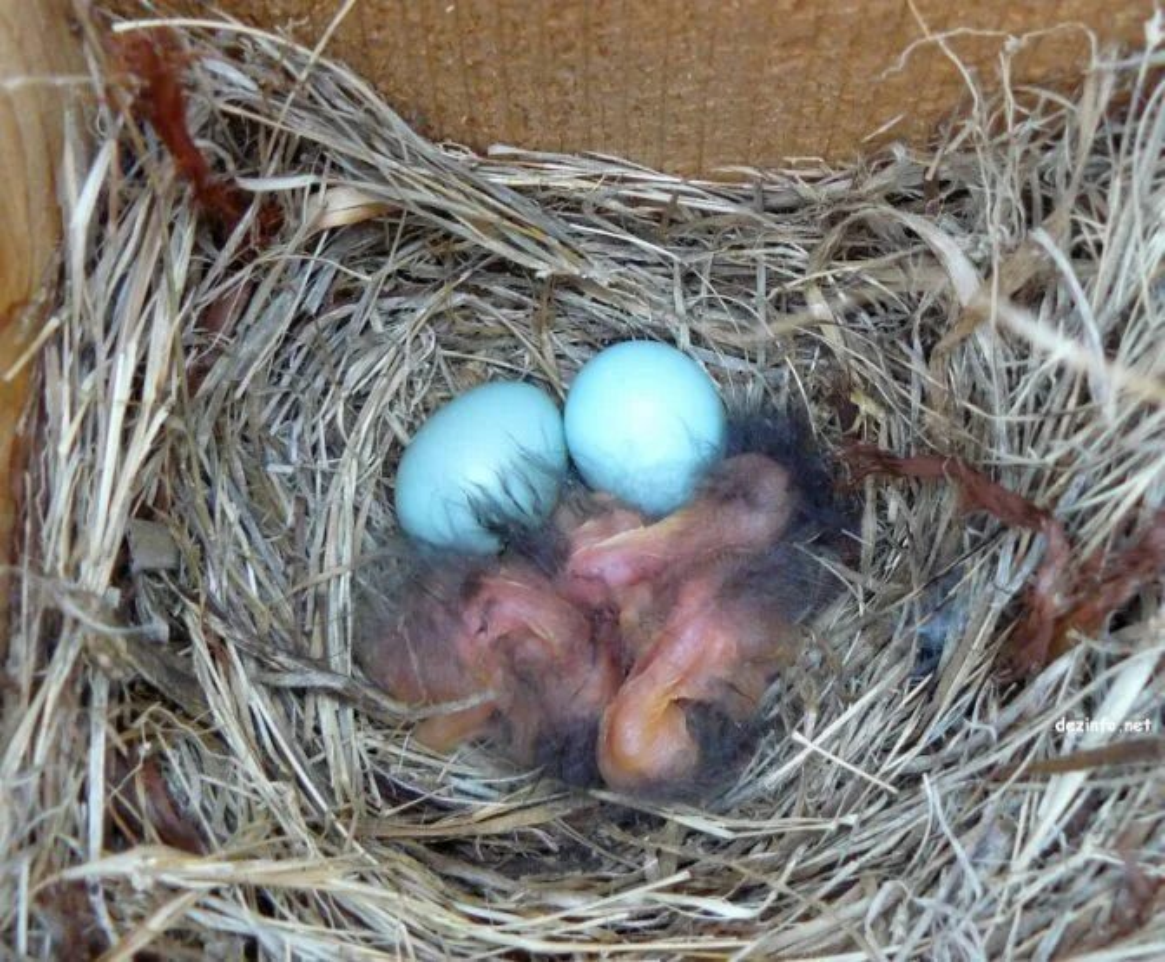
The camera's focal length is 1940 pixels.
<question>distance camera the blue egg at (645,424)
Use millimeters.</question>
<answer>The blue egg at (645,424) sits about 187 millimeters away.</answer>
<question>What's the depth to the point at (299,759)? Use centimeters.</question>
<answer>Close to 18.0 centimeters.</answer>
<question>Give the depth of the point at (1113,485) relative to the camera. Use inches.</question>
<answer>That's 6.7 inches.</answer>
